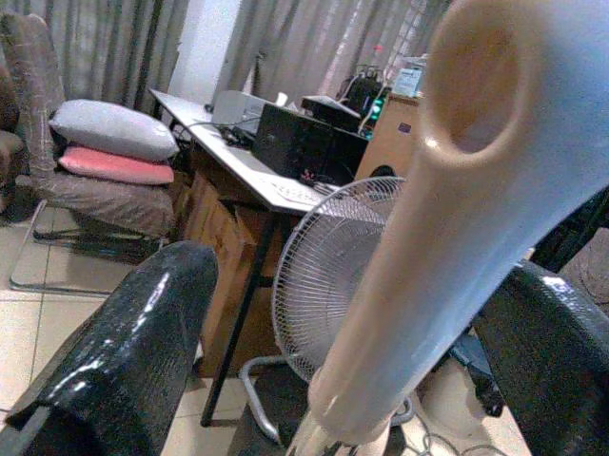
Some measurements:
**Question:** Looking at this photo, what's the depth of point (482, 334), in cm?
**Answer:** 8.7 cm

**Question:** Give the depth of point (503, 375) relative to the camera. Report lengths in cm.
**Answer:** 8.4 cm

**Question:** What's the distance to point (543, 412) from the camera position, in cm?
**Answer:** 7.1 cm

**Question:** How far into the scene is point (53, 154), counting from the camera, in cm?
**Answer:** 119.0 cm

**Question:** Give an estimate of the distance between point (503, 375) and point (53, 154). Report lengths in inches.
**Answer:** 55.3 in

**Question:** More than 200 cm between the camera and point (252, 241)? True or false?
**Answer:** false

